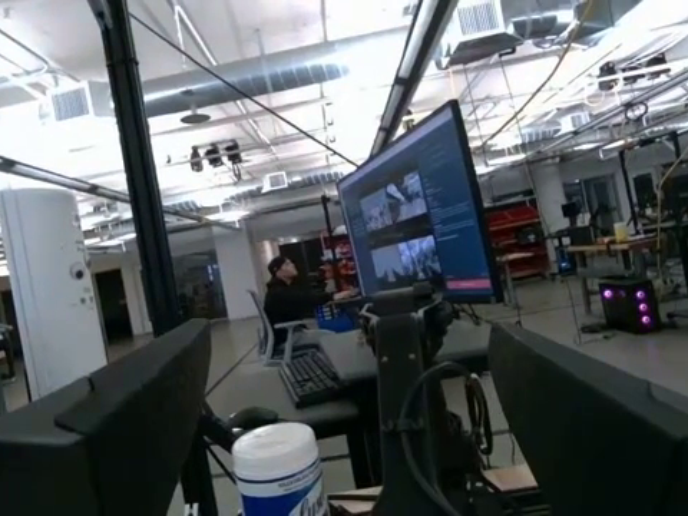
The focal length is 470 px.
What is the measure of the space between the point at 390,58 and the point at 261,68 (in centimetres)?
97.6

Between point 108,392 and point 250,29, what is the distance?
396.9 cm

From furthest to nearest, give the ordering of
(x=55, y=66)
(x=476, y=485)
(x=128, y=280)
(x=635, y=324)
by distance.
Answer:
(x=128, y=280), (x=635, y=324), (x=55, y=66), (x=476, y=485)

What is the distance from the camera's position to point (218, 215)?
5563mm

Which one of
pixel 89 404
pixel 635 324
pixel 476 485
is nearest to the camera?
pixel 89 404

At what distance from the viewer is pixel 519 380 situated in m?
0.096

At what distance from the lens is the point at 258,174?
559.1cm

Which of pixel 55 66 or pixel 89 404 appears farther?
pixel 55 66

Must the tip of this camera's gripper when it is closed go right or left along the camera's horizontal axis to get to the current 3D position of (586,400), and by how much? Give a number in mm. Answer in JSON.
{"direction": "right", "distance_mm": 37}

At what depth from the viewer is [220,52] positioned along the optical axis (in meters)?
3.732

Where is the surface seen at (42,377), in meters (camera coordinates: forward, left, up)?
(3.728, 2.563, -1.018)

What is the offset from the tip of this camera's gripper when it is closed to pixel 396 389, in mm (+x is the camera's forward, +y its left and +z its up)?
(274, -40, -88)

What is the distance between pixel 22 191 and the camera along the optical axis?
3.719 metres

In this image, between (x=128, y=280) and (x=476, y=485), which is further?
(x=128, y=280)

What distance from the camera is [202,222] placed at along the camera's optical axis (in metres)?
5.516

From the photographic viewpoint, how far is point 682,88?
215.82 inches

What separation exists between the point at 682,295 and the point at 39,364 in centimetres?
604.4

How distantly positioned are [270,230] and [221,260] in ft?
2.301

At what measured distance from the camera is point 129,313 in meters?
5.275

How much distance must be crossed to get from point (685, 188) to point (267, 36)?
3.863m

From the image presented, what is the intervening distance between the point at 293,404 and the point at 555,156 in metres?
5.420

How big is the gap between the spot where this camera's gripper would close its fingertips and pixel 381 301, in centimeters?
40.4

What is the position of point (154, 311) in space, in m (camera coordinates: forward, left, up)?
(0.649, 0.274, -0.077)

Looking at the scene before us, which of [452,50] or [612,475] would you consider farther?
[452,50]

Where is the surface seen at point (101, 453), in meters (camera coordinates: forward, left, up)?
(0.058, 0.032, -0.026)

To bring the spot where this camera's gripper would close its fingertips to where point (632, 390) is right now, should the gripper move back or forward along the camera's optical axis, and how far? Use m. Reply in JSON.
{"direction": "back", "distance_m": 0.035}

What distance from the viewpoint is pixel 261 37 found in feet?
12.065
